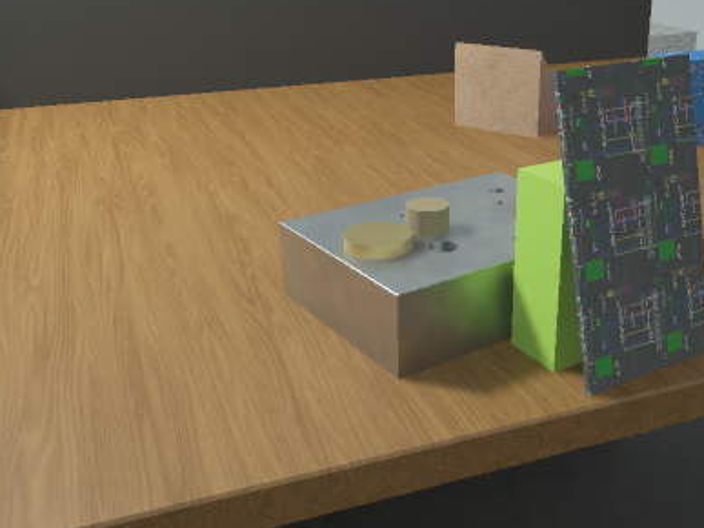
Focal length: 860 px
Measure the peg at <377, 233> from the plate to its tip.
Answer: ~1 centimeter
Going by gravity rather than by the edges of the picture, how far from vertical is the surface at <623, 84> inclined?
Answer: ~14°
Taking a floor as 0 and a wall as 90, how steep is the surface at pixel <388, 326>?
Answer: ~90°
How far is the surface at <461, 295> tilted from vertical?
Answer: ~0°
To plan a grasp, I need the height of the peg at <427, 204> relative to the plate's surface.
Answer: ~2 centimeters
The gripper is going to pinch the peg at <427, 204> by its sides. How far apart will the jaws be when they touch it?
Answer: ~3 centimeters
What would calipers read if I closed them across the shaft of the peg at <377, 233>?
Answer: ~5 centimeters
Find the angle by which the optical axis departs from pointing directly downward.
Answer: ~67°
